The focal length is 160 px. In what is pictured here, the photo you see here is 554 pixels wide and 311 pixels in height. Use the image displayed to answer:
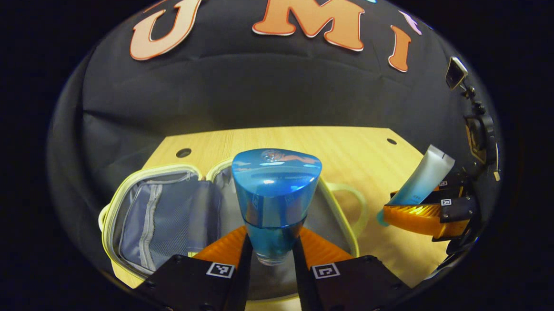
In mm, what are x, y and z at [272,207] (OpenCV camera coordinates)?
(-2, 27, 66)

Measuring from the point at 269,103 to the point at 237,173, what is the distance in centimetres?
44.0

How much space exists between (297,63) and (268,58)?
0.087m

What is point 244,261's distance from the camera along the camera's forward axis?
75 millimetres

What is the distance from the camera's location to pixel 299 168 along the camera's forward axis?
0.072m

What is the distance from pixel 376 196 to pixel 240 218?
1.117ft

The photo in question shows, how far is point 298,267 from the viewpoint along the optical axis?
70mm

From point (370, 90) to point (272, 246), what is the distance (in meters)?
0.643

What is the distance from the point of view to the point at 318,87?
43.5cm

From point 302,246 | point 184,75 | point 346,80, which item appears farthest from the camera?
point 346,80

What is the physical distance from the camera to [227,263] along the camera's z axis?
0.069 metres

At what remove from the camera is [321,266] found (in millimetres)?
61

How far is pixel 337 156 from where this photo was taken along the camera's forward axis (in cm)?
46.1

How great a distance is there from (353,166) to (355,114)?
28.3 cm

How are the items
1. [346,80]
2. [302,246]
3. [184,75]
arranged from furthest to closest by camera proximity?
[346,80] → [184,75] → [302,246]

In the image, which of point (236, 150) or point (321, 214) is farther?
point (236, 150)

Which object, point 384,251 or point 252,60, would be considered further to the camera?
point 252,60

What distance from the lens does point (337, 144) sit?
20.29 inches

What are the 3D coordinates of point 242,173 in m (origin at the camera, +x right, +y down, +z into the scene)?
(-0.016, 0.010, 0.069)

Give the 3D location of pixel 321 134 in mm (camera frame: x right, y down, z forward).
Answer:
(168, -90, 556)

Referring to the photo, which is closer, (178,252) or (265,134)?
(178,252)

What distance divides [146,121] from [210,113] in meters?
0.256

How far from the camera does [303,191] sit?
67mm
